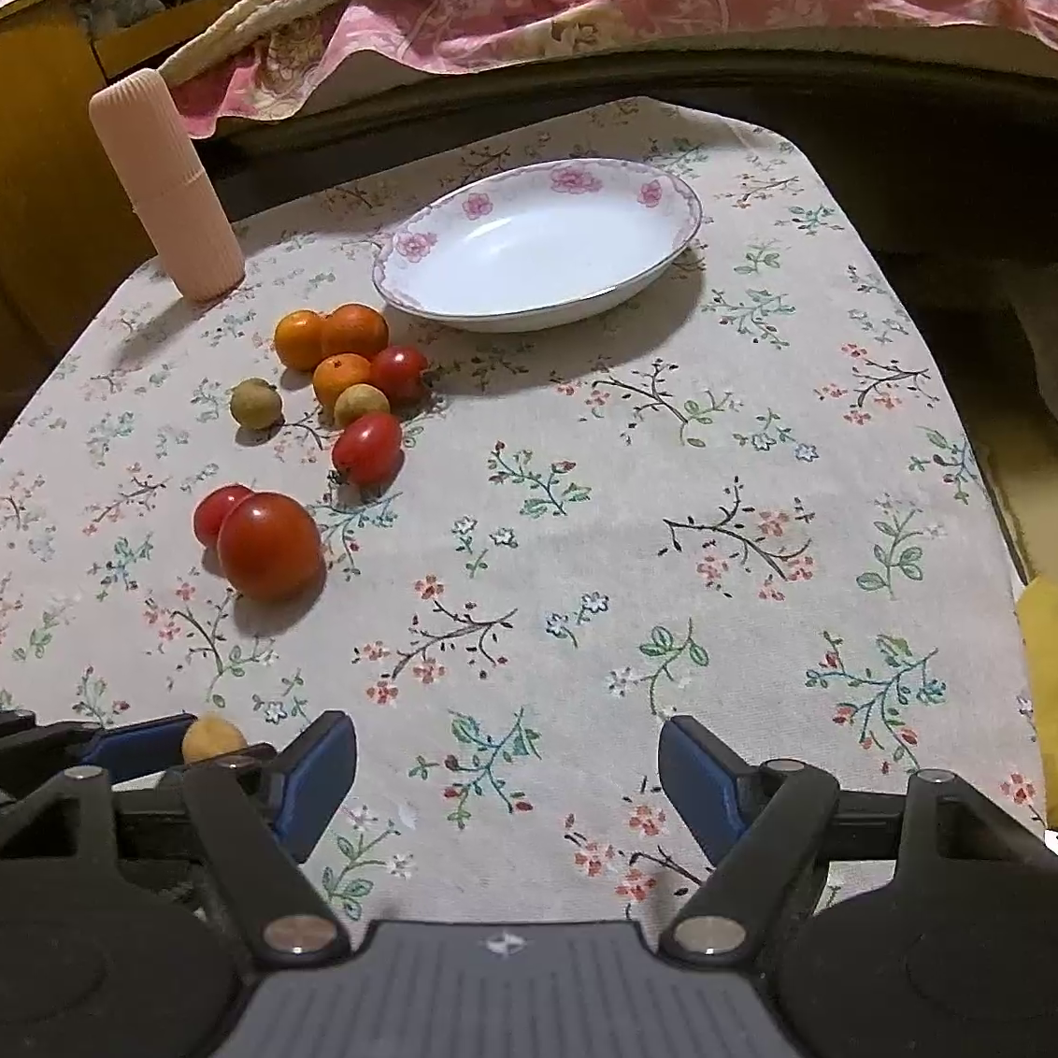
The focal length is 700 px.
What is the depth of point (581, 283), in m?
0.348
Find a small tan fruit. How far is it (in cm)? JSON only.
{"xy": [255, 404], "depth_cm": 33.6}
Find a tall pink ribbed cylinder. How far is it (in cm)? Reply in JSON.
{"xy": [135, 121], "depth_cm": 34.8}
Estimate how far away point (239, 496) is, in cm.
28.6
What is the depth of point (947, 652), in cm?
19.4
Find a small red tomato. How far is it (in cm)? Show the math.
Pixel: (369, 450)
Edge pixels: (332, 449), (401, 449)
Span in pixels = 401 - 332 = 69 px
Actual span: about 3.0 cm
Depth = focal length * actual span / span in pixels = 700 * 3.0 / 69 = 30.4 cm
